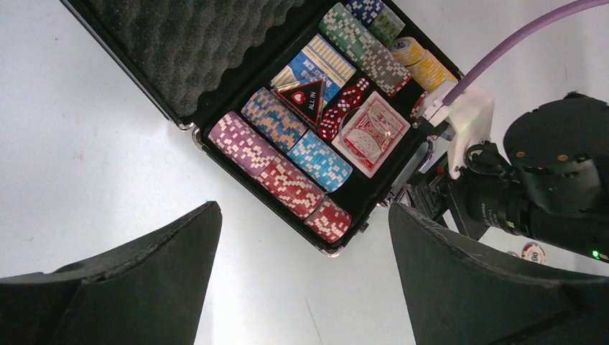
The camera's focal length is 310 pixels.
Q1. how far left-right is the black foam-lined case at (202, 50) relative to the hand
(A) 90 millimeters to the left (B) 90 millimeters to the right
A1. A

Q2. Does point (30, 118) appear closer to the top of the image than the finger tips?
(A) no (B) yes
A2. B

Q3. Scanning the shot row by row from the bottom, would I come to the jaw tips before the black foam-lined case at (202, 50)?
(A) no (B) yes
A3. B

